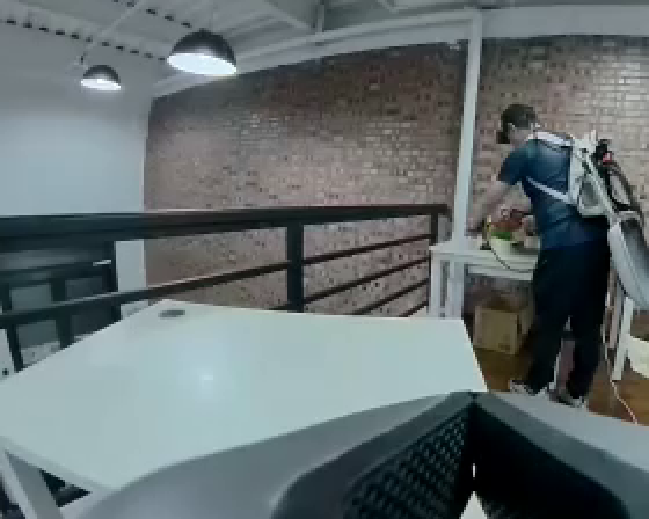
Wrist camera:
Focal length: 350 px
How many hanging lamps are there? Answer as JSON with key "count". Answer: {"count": 2}
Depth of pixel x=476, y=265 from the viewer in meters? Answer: 1.9
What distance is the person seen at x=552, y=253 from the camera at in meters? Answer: 1.4
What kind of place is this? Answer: Indoor loft-style workspace
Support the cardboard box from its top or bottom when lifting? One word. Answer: Bottom
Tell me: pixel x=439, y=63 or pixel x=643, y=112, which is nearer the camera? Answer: pixel x=643, y=112
